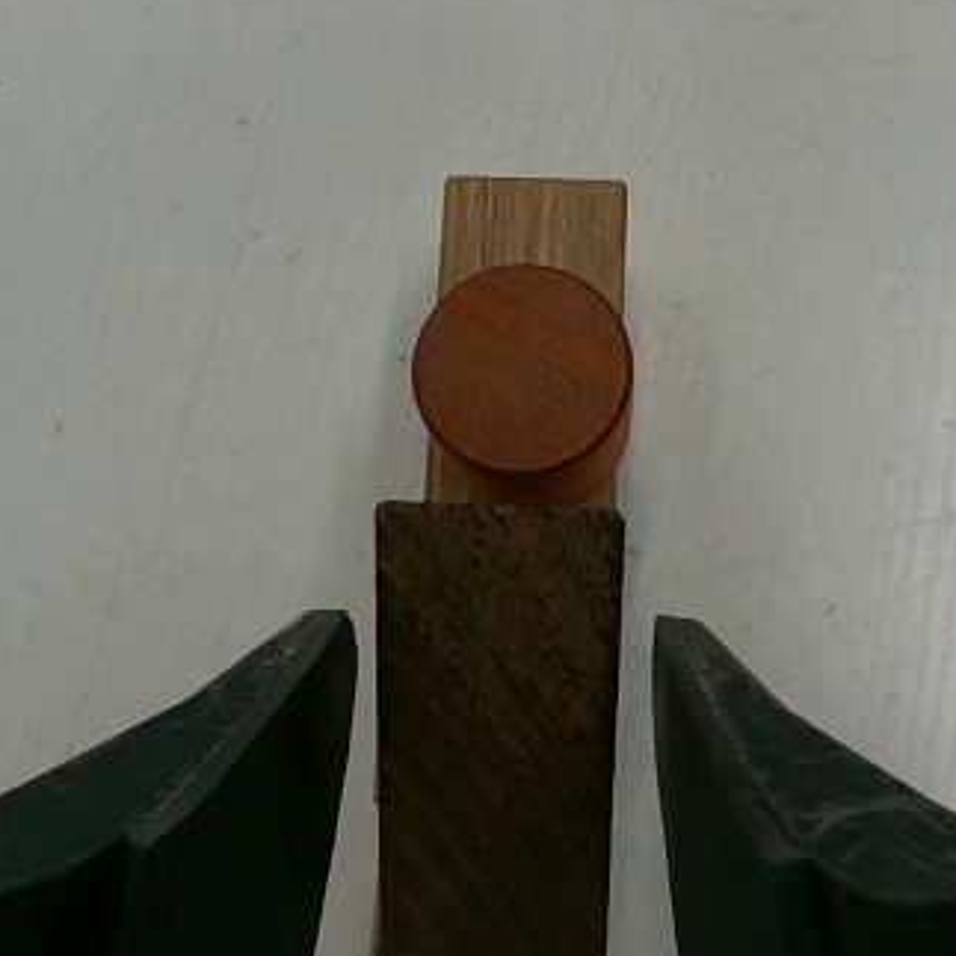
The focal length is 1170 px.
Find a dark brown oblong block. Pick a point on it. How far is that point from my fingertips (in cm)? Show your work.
Where the fingertips would meet: at (498, 645), depth: about 14.9 cm
Dark brown oblong block: at (498, 599), depth: about 13.8 cm
Ahead = object depth - fingertip depth = 13.8 - 14.9 = -1.1 cm
Right of the fingertips: about 0.0 cm
Down from the fingertips: about -0.7 cm
Total distance = sqrt(ahead^2 + right^2 + down^2) = sqrt((-1.1)^2 + 0.0^2 + (-0.7)^2) = 1.3 cm
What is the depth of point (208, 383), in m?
0.23
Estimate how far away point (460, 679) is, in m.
0.14
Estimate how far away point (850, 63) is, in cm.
23.5
